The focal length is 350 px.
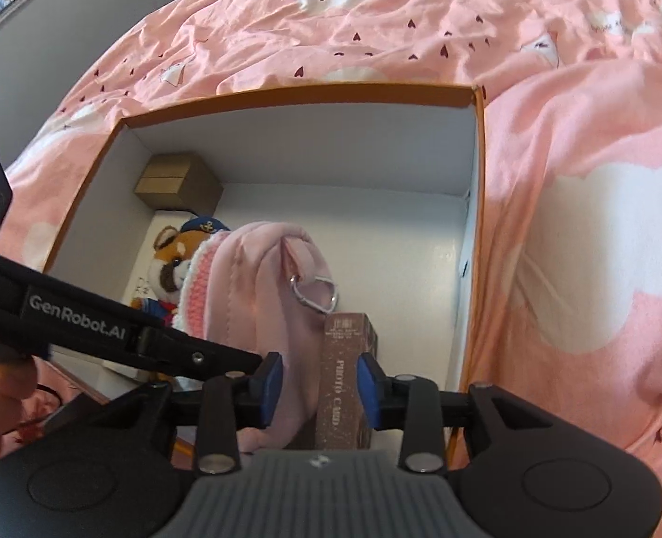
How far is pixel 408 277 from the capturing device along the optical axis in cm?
25.6

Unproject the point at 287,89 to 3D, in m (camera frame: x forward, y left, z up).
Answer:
(0.208, 0.028, 0.117)

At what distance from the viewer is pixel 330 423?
0.548 ft

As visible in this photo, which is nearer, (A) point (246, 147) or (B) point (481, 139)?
(B) point (481, 139)

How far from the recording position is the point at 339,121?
0.746 ft

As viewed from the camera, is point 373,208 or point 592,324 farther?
point 373,208

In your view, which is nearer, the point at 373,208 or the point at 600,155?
the point at 600,155

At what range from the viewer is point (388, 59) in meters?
0.31

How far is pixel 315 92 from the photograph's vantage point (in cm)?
20.7

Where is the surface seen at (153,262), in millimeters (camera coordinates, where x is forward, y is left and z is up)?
(253, 138, 6)

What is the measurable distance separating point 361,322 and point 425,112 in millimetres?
133

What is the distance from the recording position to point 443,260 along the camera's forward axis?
0.832 feet

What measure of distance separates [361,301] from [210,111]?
0.18 m

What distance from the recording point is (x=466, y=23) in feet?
1.18

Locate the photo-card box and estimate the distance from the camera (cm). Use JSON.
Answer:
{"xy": [344, 385], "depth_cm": 17.6}

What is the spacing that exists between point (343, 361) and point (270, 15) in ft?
1.80

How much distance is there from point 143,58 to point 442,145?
0.62m

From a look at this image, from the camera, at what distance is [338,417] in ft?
0.55
